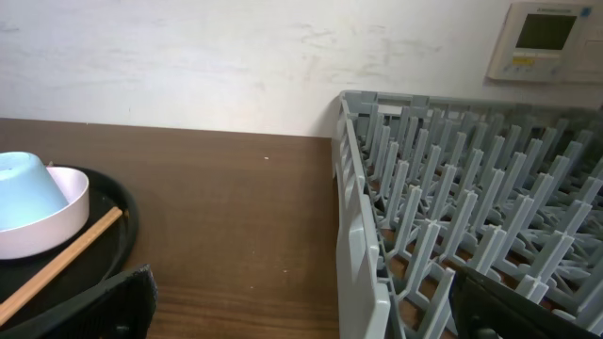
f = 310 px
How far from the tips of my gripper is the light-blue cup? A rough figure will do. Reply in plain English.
About 337 mm.
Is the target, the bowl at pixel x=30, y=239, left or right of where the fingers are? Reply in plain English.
I'd say left.
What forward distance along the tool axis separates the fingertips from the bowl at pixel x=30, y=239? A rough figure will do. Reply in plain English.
168 mm more.
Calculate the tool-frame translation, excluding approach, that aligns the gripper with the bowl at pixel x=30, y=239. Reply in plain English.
Move the gripper 265 mm to the left and 117 mm down.
